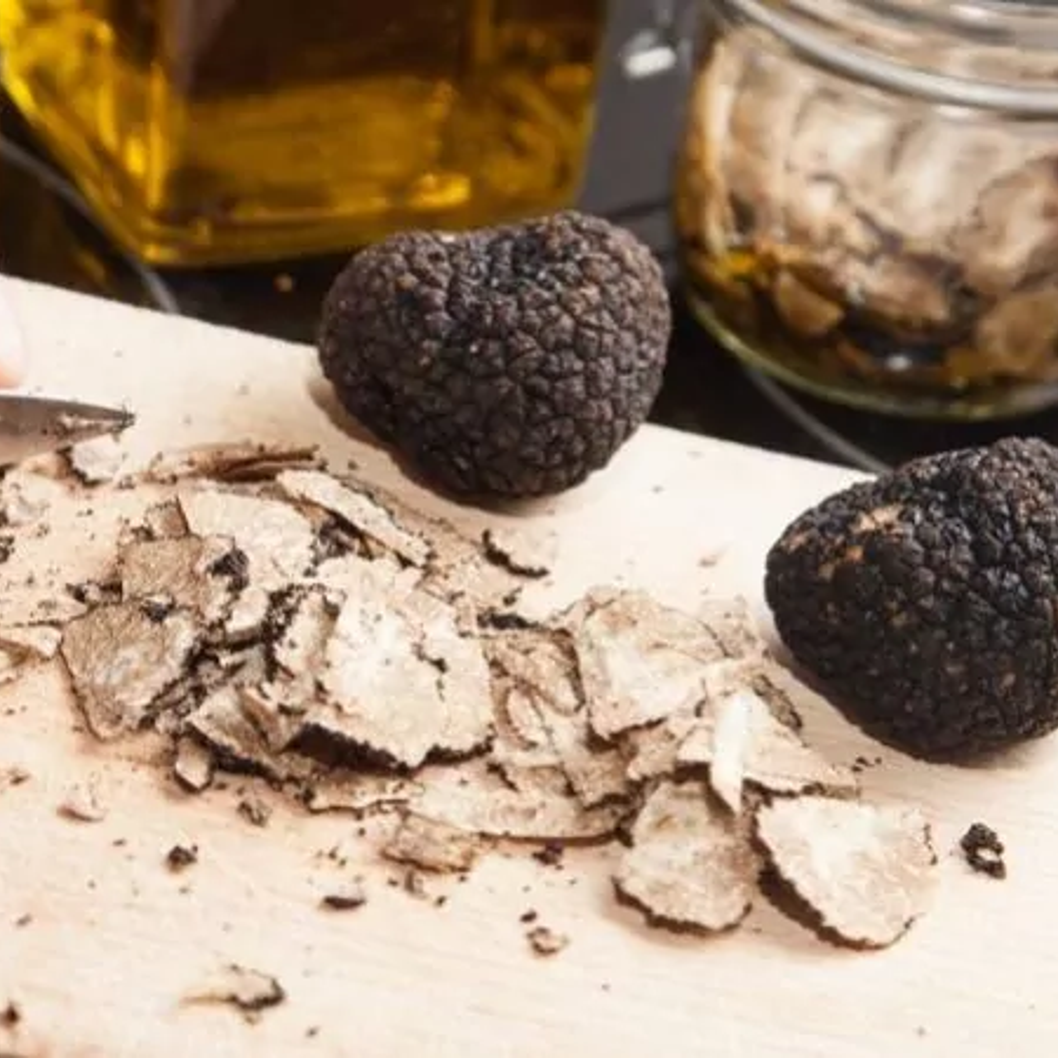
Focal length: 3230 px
gripper aperture needed for the black truffle at pixel (501, 349) (centimeters)? Leave out the unit. 4.4
What's the camera's distance to the black truffle at pixel (501, 349) (centimeters)? Leave out the unit. 40.8
